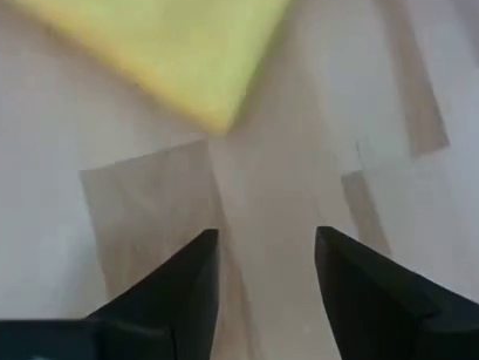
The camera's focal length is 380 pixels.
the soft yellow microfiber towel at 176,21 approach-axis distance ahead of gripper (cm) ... 5.0
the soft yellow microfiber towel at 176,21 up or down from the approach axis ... up
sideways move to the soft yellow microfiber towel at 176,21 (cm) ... left: 3.0
